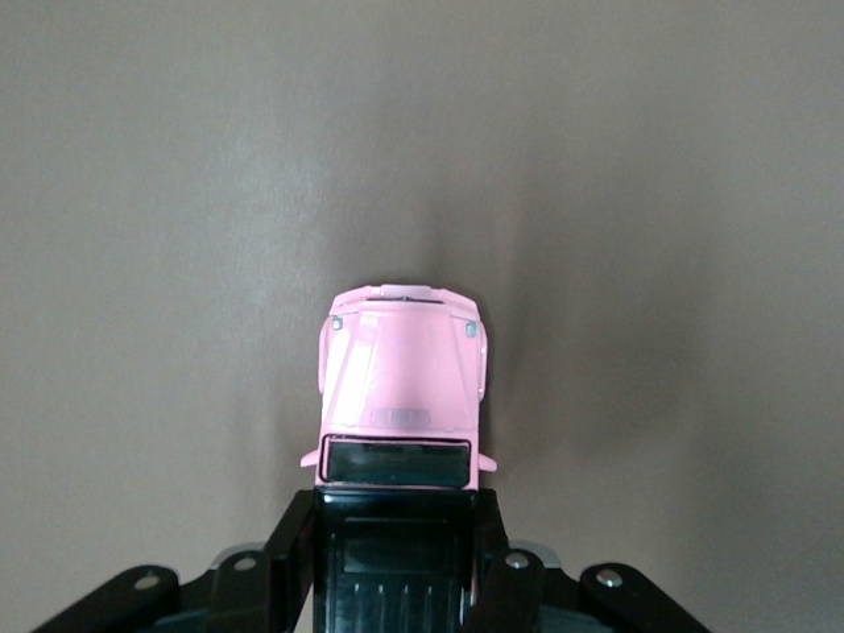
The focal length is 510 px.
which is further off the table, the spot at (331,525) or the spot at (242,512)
The one that's higher is the spot at (331,525).
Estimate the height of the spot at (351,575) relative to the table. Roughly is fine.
Measured up from the table, the spot at (351,575) is at 5cm.
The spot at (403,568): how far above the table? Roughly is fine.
Relative to the table, the height of the spot at (403,568) is 5cm.
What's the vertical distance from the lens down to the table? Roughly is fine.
The lens's height over the table is 17cm.
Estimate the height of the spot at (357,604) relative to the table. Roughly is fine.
The spot at (357,604) is 5cm above the table.
